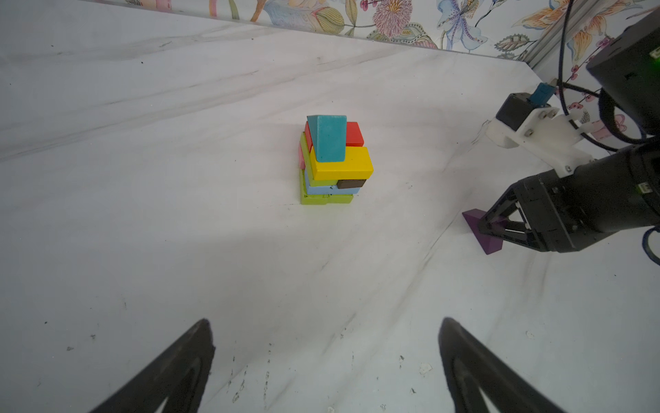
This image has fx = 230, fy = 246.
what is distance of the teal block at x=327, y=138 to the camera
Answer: 22.1 centimeters or so.
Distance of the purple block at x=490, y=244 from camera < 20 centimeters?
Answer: no
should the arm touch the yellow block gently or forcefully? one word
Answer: Gently
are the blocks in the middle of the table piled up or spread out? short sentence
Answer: They're piled up in a small stack.
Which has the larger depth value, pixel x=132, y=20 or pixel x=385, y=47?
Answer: That's pixel x=385, y=47.
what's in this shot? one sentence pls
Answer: A small stack of colorful blocks sits on a white, marble-look surface while a black robot gripper on the right reaches down to a purple block, with a floral pattern along the back.
